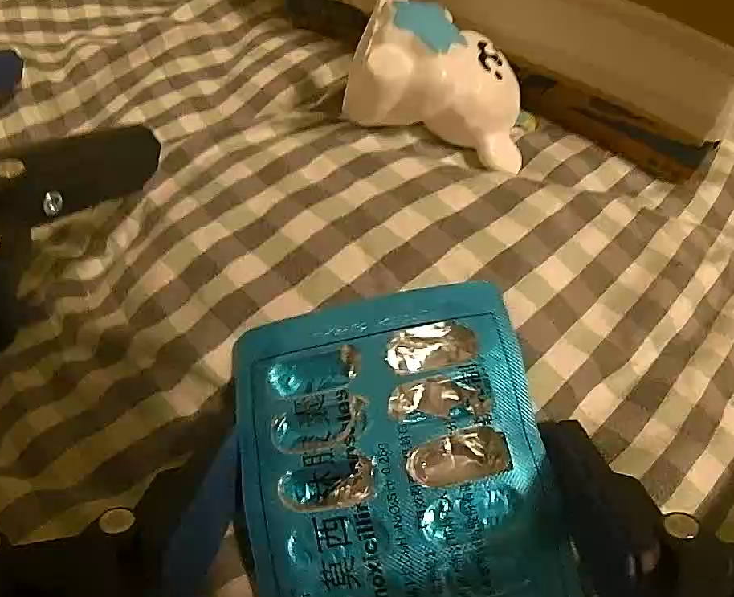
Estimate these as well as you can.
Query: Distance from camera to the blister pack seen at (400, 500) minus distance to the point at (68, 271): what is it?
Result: Approx. -2.0 inches
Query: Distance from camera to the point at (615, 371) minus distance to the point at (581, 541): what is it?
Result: Approx. 1.5 inches
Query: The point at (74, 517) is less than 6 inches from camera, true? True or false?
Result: True
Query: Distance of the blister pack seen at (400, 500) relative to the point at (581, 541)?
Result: Approx. 1.5 inches
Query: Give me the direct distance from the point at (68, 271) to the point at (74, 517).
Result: Approx. 3.3 inches
